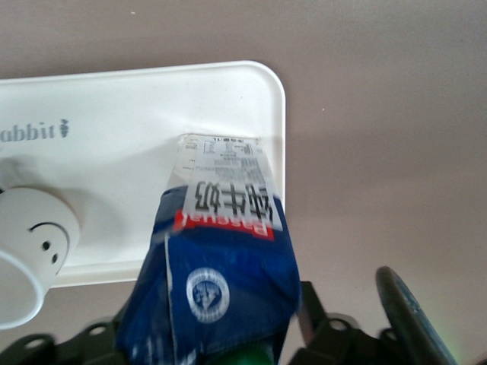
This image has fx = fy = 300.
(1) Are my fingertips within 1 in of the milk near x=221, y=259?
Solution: No.
